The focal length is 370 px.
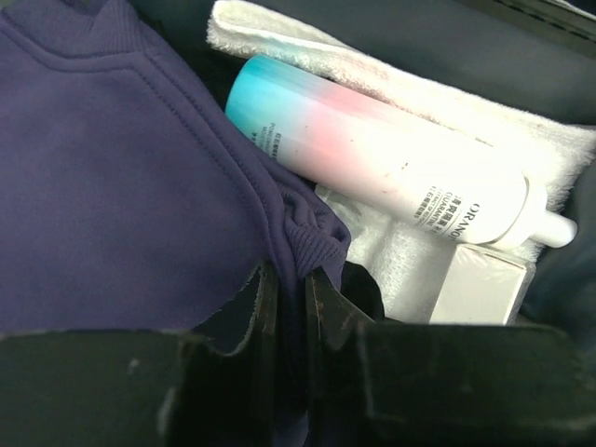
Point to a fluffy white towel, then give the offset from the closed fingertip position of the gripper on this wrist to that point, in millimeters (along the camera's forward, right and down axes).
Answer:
[391, 88], offset (6, 43, -77)

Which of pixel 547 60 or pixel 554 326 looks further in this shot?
pixel 554 326

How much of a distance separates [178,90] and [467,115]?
119mm

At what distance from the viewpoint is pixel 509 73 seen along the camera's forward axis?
0.131m

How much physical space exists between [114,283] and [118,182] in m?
0.043

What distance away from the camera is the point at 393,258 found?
0.588ft

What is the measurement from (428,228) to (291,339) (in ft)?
0.258

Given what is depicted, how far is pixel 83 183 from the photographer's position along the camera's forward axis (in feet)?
0.523

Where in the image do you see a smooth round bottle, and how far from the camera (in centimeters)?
(391, 157), 14.7 centimeters

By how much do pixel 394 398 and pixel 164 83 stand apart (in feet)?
0.509

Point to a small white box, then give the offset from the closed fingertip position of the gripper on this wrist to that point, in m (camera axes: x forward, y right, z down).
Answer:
(480, 285), offset (-0.006, 0.075, 0.005)

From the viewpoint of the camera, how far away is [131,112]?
157 millimetres

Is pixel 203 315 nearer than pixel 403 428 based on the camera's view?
No

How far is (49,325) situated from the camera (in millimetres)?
161

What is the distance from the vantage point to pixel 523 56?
0.123 metres

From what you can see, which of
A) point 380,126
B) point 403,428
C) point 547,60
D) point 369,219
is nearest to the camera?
point 403,428

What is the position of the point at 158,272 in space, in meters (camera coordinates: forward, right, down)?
(0.154, -0.059, 0.020)

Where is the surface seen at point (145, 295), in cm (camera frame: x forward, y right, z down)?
(15.5, -6.5, 3.0)

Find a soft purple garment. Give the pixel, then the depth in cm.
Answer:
[112,186], 15.9 cm

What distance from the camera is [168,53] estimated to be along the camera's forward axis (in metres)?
0.157

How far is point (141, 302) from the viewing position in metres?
0.155
